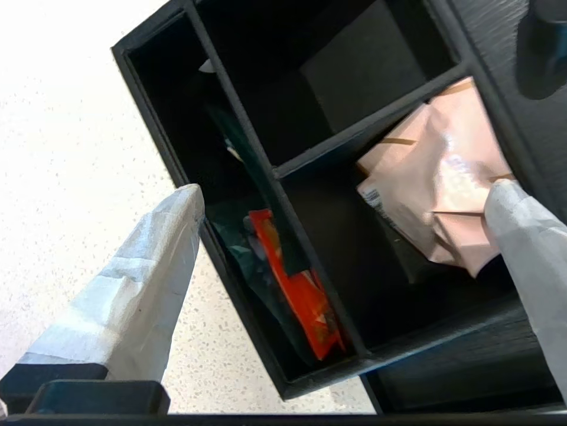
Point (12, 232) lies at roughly 44.2cm from the camera.
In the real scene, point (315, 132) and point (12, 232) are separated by 40.7cm, point to point.
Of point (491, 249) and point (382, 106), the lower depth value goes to point (491, 249).
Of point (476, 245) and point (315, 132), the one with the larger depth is point (315, 132).
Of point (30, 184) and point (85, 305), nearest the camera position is point (85, 305).
